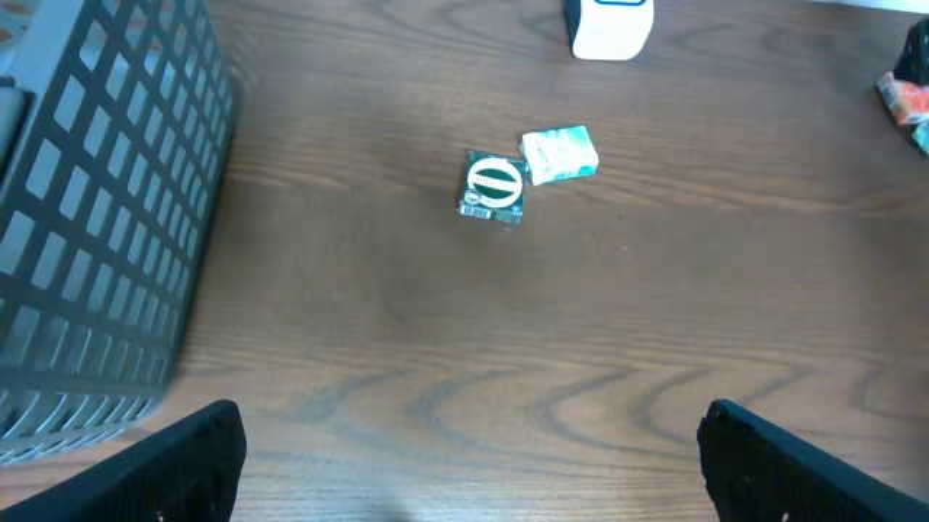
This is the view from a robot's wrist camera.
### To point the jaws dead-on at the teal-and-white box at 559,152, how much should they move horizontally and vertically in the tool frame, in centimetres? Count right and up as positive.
9.4, -4.2

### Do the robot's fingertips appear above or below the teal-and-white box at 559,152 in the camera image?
below

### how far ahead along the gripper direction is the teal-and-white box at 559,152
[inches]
16.6

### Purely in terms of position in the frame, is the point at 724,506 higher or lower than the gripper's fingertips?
lower

